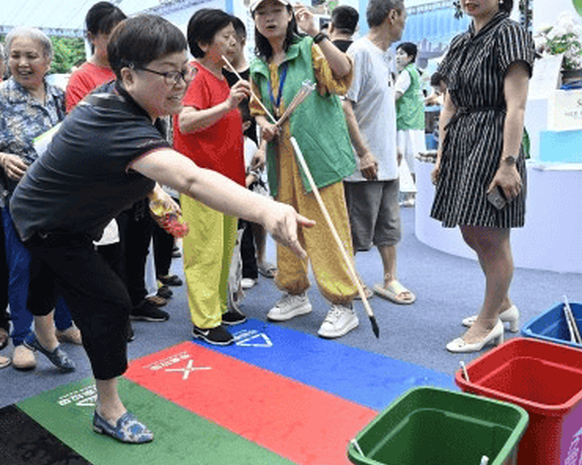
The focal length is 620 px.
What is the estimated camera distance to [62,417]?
7.49ft

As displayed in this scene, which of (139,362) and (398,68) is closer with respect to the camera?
(139,362)

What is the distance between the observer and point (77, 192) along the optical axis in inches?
67.3

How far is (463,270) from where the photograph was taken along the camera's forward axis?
162 inches

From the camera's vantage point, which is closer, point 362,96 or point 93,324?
point 93,324

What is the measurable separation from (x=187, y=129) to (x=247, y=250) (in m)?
1.56

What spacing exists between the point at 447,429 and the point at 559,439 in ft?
0.76

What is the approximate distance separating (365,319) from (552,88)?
2.57 m

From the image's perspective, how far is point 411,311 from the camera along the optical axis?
133 inches

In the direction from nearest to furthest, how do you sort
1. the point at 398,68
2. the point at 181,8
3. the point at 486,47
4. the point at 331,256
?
the point at 486,47
the point at 331,256
the point at 398,68
the point at 181,8

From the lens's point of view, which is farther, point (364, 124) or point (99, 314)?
point (364, 124)

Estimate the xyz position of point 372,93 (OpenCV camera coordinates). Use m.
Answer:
(0.43, -0.75, 3.38)

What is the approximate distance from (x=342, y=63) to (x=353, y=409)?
146cm

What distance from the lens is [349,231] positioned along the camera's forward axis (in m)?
3.23

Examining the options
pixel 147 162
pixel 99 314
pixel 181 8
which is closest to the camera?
pixel 147 162

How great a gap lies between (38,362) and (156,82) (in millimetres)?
1749

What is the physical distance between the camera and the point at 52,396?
2.44 meters

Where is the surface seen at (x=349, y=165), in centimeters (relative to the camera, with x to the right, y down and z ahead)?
(27, -32, 298)

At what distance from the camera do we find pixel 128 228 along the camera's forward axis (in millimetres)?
3198

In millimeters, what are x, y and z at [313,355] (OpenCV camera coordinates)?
(89, 539, 2827)

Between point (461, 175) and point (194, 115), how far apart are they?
1.14 metres

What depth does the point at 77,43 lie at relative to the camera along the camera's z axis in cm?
706

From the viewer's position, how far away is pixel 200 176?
4.55 feet
